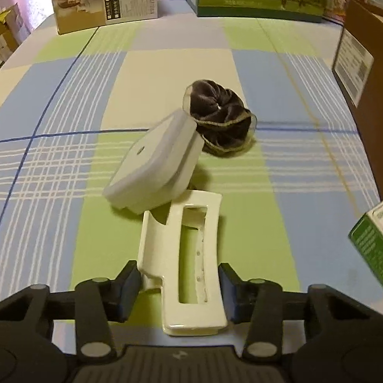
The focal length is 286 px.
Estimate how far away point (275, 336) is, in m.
0.065
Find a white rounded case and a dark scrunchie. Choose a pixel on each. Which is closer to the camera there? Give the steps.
White rounded case: pixel (157, 158), depth ≈ 15.9 cm
Dark scrunchie: pixel (218, 117), depth ≈ 21.9 cm
Compare the depths: 15.9 < 21.9
Closer: white rounded case
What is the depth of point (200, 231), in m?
0.176
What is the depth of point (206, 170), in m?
0.226
